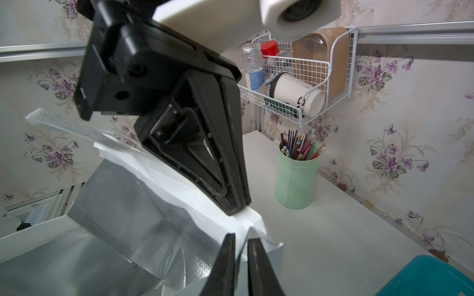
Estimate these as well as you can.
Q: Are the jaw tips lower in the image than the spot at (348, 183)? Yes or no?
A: yes
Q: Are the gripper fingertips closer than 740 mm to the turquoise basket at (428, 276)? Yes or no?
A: yes
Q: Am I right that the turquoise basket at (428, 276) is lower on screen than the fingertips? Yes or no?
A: yes
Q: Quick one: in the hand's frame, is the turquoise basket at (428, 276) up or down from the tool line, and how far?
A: down 188 mm
